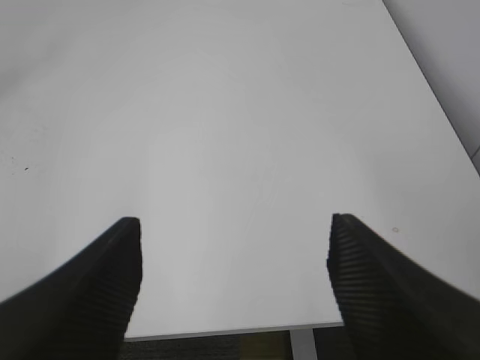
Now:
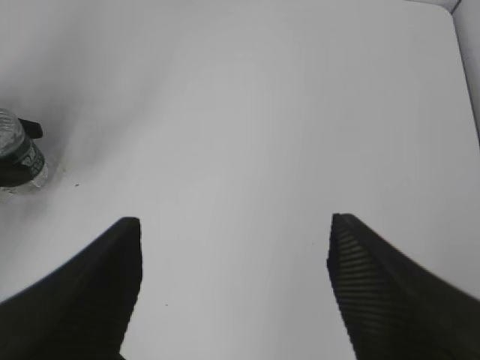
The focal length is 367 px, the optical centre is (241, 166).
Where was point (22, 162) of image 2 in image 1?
out of view
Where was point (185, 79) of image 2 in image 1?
[127, 61]
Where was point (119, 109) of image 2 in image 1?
[62, 94]
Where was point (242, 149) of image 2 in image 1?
[194, 108]
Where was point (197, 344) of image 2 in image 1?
[175, 290]
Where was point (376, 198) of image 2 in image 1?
[333, 126]
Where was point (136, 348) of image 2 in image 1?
hidden
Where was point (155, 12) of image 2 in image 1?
[90, 15]
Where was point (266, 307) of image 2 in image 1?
[244, 240]
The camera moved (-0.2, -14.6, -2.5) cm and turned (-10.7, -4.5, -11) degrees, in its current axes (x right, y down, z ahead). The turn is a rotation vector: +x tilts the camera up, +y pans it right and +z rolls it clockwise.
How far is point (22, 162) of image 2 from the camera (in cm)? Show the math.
Match in image 1: out of view, so can't triangulate
Estimated depth ≈ 38.1 cm
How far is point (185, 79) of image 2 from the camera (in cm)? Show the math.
Match in image 1: (127, 61)
Lens distortion: small
Corrected for the turn = (127, 61) rotated by (10.7, 4.5, 11) degrees = (180, -34)
Parallax in y = -34 - 79 = -113 px
Pixels from centre = -34 - 166 = -200 px
Depth = (focal length * move down - pixels from centre * move ahead) / parallax = (367 * (-14.6) - (-200) * (-2.5)) / (-113) = (-5358.2 - 500) / (-113) = -5858.2 / (-113) = 51.8 cm
